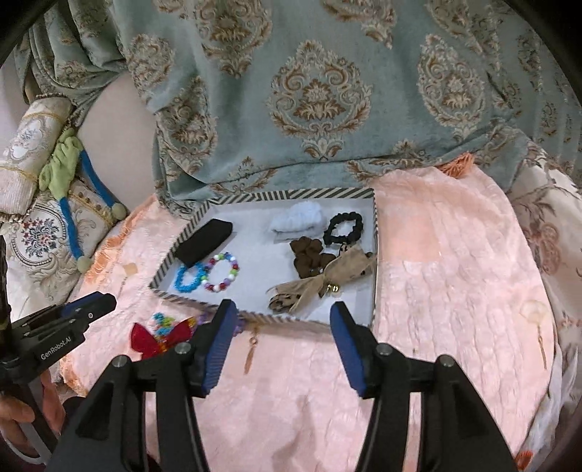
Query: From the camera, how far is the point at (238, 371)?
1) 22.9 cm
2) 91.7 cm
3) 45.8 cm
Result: 1
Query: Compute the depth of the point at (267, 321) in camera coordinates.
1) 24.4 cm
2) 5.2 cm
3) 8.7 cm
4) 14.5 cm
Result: 1
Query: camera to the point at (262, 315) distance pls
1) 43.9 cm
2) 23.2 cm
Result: 2
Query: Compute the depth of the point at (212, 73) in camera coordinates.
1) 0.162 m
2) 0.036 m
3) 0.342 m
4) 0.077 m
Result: 3
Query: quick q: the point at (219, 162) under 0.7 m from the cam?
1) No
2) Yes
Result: 2
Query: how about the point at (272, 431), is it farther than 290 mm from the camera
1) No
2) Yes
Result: 1
